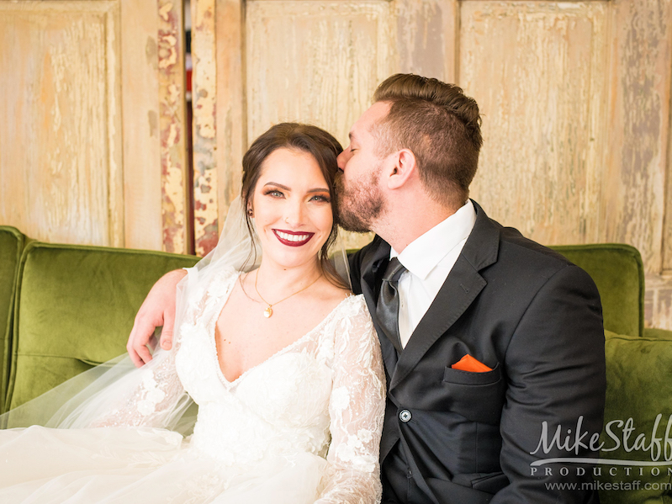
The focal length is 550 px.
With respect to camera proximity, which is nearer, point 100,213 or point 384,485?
point 384,485

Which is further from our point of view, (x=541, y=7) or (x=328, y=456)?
(x=541, y=7)

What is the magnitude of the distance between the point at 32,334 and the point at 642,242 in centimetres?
282

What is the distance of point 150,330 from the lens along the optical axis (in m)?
1.92

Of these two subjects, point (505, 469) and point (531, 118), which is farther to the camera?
point (531, 118)

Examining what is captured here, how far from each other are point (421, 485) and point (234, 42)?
2071 mm

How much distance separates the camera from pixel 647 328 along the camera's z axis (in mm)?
2339

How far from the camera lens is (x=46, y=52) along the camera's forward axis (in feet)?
8.73

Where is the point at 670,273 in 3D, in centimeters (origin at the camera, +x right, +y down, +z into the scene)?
(163, 11, 275)

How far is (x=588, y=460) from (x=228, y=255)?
1.35m

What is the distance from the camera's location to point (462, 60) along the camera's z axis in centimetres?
263

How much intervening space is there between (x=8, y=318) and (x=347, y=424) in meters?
1.65

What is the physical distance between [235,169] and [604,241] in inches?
71.7

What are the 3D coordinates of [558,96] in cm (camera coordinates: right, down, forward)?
(105, -74, 265)

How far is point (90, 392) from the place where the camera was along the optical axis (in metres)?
2.01

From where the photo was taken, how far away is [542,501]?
1350 mm

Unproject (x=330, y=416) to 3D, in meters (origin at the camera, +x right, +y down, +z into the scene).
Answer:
(-0.02, 0.50, 1.67)

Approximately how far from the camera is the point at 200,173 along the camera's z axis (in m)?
2.67

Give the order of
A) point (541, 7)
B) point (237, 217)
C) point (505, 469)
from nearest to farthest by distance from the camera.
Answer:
1. point (505, 469)
2. point (237, 217)
3. point (541, 7)

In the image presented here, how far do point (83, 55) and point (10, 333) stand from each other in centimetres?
136

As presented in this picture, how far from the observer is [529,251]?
1525 millimetres

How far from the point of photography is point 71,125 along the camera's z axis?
106 inches

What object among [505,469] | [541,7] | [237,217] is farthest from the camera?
[541,7]
